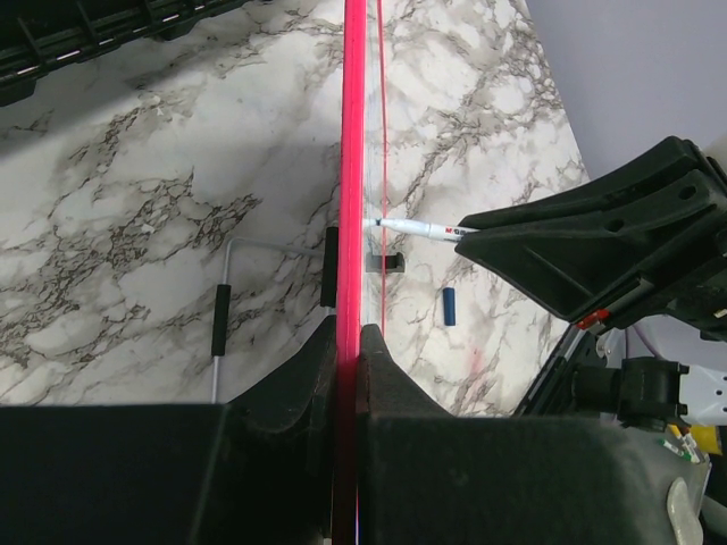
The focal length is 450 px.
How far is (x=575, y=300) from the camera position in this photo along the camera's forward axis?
0.830 ft

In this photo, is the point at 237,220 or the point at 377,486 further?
the point at 237,220

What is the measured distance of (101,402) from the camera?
0.284m

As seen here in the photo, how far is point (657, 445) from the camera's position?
811 millimetres

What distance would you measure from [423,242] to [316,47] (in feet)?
0.715

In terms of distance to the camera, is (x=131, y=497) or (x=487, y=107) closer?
(x=131, y=497)

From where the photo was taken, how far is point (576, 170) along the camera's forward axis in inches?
28.11

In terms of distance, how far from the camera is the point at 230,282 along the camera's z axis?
34.4 centimetres

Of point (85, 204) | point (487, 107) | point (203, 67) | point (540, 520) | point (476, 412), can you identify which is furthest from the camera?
point (487, 107)

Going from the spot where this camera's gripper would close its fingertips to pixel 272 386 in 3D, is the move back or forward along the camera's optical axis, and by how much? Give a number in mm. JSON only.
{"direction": "back", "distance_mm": 60}

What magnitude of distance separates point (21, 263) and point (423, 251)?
344mm

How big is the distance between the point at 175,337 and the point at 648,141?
729 millimetres

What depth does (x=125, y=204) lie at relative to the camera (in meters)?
0.302

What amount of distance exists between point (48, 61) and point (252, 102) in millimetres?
190

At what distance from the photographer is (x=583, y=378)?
0.624m

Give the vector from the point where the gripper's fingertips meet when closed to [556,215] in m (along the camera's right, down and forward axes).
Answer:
(0.111, -0.053, 0.096)

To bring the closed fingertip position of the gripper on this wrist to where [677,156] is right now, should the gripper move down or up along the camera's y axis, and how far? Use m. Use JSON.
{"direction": "up", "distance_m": 0.079}

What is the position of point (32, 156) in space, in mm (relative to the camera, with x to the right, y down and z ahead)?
(-206, -75, 271)

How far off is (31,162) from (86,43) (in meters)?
0.113

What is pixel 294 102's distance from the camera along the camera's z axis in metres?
0.393

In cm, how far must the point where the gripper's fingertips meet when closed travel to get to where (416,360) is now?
32.3

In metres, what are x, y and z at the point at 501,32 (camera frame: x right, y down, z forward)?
(0.187, -0.340, 0.611)

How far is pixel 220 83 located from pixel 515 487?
0.384 metres

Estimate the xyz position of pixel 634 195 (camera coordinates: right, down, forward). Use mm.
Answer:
(141, -43, 232)

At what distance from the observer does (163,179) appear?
0.318 m

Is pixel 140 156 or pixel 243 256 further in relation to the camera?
pixel 243 256

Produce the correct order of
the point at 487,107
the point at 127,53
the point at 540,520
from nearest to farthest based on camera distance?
the point at 540,520 → the point at 127,53 → the point at 487,107
